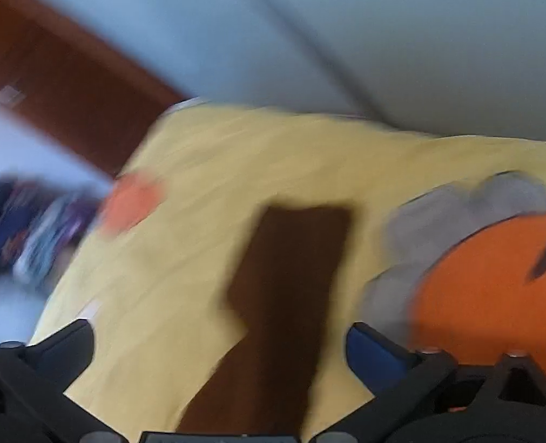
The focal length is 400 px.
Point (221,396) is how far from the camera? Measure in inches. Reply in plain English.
The estimated depth of point (221,396) from the camera is 7.5 inches.

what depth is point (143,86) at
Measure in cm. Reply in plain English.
Point (143,86) is at a depth of 228.3 centimetres.

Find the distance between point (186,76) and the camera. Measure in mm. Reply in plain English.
Point (186,76) is at a depth of 1194 millimetres.

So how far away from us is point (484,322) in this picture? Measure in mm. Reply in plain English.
The distance between the lens and point (484,322) is 124 millimetres.

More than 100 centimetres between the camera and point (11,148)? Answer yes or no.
yes

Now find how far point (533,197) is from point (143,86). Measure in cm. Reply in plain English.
Measured point to point, point (143,86) and point (533,197) are 246.1 centimetres apart.

